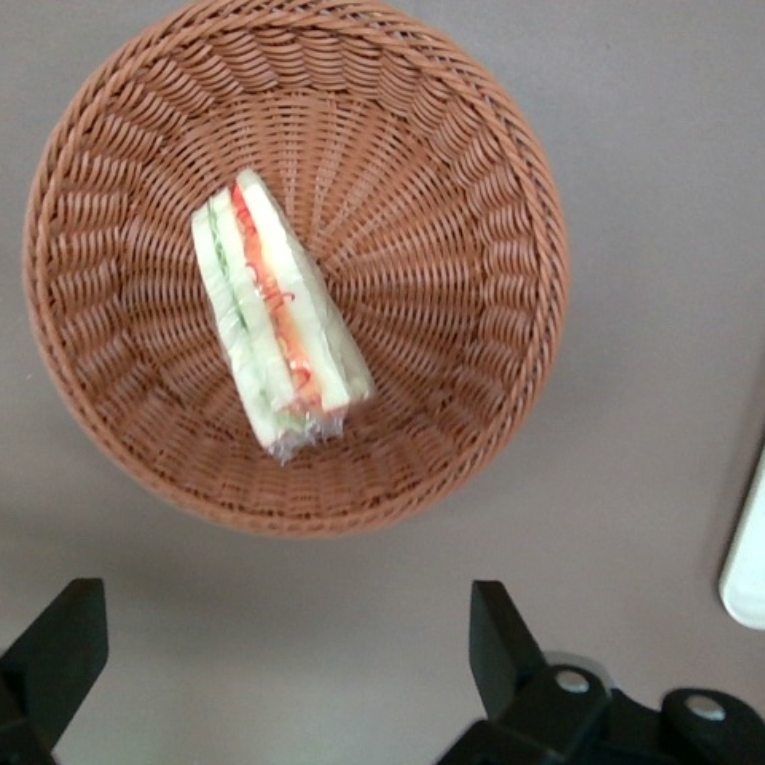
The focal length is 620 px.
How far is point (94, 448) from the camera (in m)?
0.43
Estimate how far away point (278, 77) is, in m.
0.33
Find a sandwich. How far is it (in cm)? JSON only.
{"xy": [274, 338], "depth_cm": 29.0}
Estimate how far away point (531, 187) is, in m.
0.30
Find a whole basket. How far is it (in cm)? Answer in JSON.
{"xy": [462, 415], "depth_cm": 37.1}
